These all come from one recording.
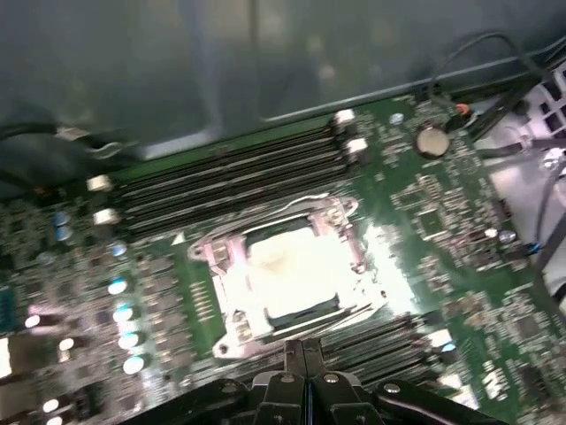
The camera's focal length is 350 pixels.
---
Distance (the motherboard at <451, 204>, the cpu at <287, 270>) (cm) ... 11.2
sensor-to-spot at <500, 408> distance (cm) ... 18.7
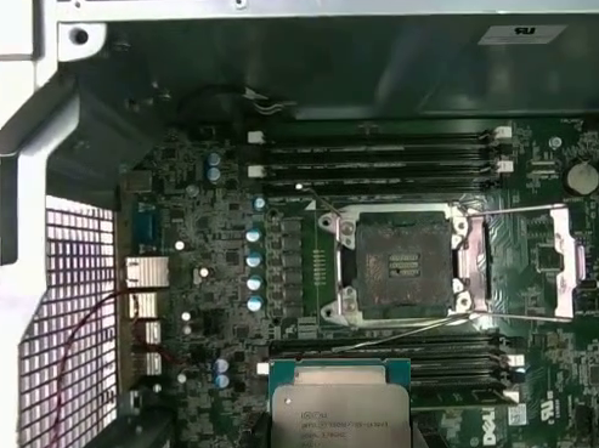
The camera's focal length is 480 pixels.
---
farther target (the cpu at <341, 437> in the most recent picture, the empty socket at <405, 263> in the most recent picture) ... empty socket
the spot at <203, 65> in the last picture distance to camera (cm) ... 21.4
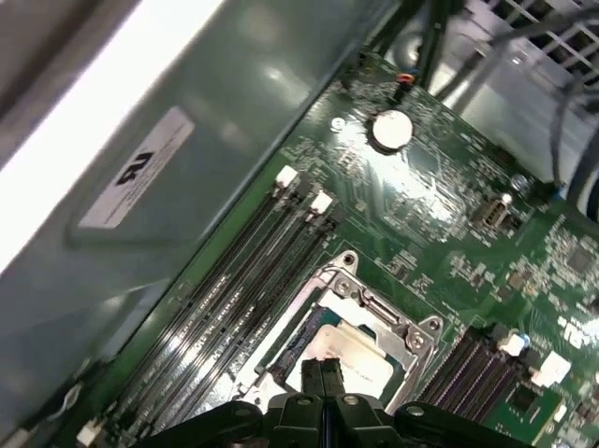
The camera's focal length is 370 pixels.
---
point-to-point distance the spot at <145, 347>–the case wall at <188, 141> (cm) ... 13.1
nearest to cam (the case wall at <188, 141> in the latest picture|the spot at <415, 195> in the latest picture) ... case wall at <188, 141> in the latest picture
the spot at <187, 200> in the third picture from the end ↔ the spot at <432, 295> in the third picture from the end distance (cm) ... 15.2
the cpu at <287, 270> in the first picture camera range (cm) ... 19.3
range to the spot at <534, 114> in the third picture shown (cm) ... 21.0
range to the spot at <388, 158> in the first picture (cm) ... 22.4
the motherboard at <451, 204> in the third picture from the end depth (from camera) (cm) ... 21.8
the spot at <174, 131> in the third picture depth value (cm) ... 8.0
